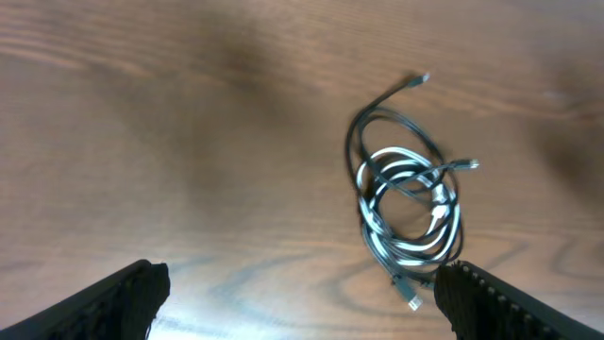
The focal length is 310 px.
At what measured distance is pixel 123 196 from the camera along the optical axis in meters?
0.29

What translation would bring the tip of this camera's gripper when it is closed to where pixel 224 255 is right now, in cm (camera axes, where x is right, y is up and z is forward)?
(-7.9, -5.0, 20.8)

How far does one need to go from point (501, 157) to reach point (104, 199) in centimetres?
48.6

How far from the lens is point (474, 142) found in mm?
416

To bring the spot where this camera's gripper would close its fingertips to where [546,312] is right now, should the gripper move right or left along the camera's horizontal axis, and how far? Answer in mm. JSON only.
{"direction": "right", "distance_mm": 52}

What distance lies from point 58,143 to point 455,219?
16.92 inches

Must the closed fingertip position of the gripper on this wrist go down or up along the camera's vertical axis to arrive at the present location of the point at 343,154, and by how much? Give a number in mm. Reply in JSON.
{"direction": "up", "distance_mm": 52}

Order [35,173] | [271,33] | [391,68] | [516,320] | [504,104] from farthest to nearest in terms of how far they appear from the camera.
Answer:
[504,104] > [391,68] > [271,33] > [35,173] > [516,320]

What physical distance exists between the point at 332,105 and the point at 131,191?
232mm

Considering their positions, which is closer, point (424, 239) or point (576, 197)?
point (424, 239)

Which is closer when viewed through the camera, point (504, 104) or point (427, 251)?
point (427, 251)

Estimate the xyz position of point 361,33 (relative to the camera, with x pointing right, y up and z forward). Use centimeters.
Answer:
(7.4, 17.6, 39.2)

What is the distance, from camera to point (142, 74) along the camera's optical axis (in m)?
0.31

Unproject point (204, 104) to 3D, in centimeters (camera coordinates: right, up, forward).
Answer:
(-10.5, 6.9, 32.1)

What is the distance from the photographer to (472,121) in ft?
1.38

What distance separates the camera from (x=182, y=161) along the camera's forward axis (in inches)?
12.04

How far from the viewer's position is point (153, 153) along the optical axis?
0.982 feet

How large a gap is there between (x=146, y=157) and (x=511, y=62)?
1.708ft

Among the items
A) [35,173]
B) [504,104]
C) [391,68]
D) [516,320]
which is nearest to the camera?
[516,320]

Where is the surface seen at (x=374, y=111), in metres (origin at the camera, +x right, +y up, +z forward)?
(0.086, 0.072, 0.378)

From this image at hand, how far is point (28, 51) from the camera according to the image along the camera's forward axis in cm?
28.2

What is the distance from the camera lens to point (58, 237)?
26.6 centimetres

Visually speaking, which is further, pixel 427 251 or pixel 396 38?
pixel 396 38

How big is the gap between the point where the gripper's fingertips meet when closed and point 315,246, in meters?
0.24

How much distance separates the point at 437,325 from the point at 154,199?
0.34 meters

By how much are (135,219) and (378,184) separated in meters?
0.26

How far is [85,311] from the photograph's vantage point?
0.06 metres
